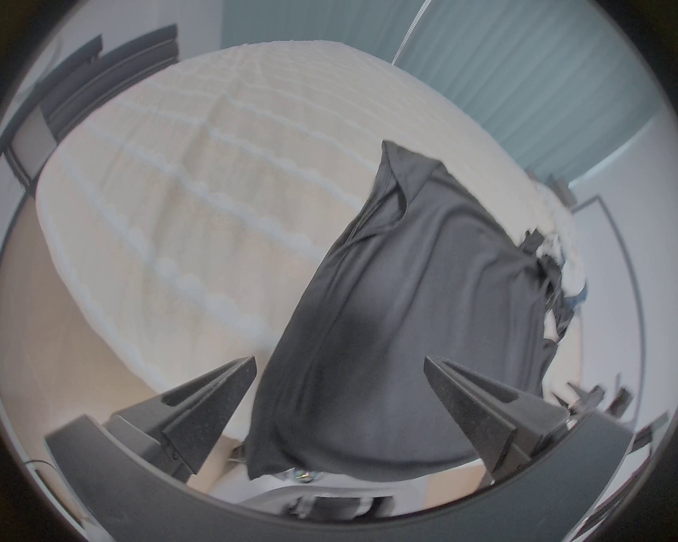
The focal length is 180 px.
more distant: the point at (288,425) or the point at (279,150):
the point at (279,150)
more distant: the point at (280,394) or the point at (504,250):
the point at (504,250)
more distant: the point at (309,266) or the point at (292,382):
the point at (309,266)
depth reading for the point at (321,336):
128 millimetres
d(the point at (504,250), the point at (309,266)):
351 millimetres
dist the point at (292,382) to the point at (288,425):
34 millimetres
